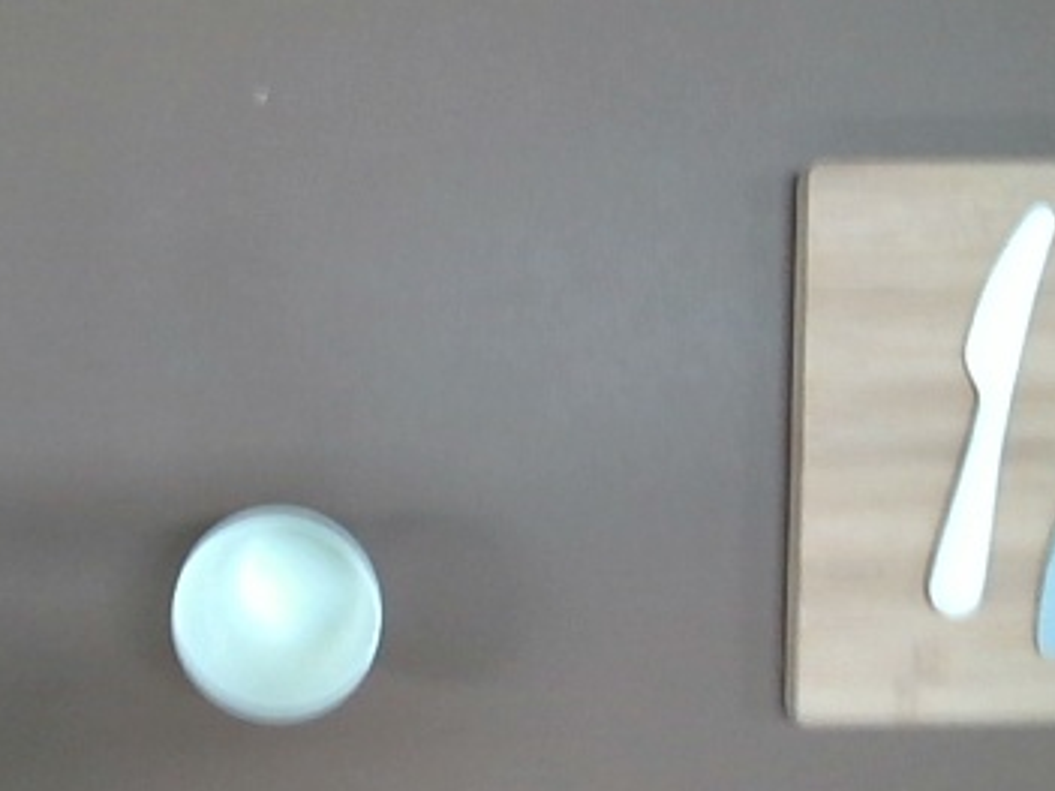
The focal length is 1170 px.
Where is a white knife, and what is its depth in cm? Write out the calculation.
Location: (999, 332)
Endpoints: (945, 613), (1025, 212)
Size in pixels = √((1025 - 945)² + (613 - 212)²) = 409 px
Physical size ≈ 17.2 cm
Depth = focal length · physical size / size in pixels = 1170 · 17.2 / 409 = 49.2 cm
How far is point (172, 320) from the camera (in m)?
0.497
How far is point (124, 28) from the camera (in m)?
0.484
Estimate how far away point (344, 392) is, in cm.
50.1
